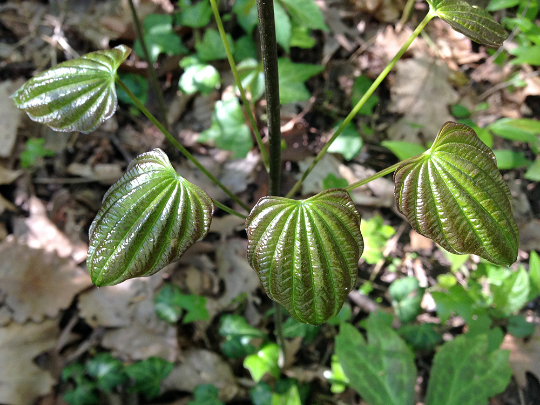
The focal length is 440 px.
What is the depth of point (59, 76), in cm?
21.9
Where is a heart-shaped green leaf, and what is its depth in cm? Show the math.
Position in the image: (458, 196)
Edge pixels: (426, 151), (507, 263)
Apparent span = √((507 - 426)² + (263 - 151)²) = 138 px
Actual span ≈ 5.7 cm
Depth = focal length × actual span / apparent span = 440 × 5.7 / 138 = 18.2 cm
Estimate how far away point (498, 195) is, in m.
0.179
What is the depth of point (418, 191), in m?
0.182
